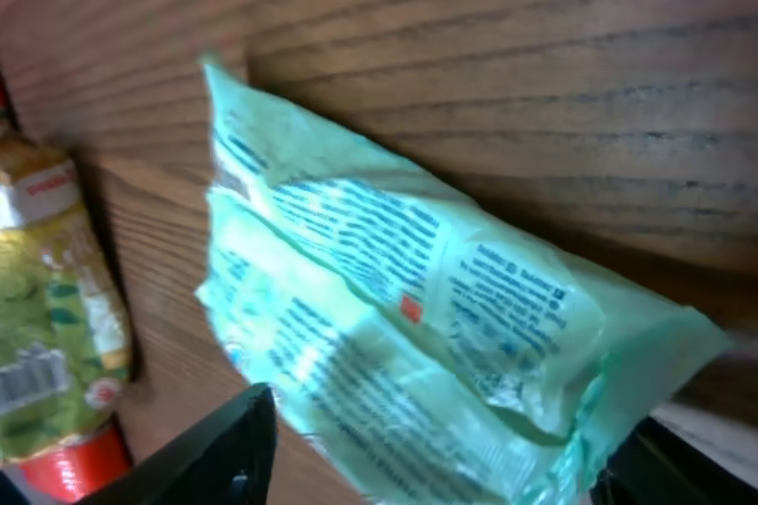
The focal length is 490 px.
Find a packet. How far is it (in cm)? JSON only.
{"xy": [466, 358], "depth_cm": 9.4}
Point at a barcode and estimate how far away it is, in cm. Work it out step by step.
Pixel: (12, 386)
Edge pixels: (3, 366), (19, 407)
Size in the image = sqrt((19 - 3)^2 + (407 - 366)^2) = 44 px
Actual size: about 1.9 cm
Distance = focal length * actual size / size in the image = 490 * 1.9 / 44 = 21.2 cm
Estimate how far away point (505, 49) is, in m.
0.096
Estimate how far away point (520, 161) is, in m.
0.101
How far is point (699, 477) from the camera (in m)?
0.060
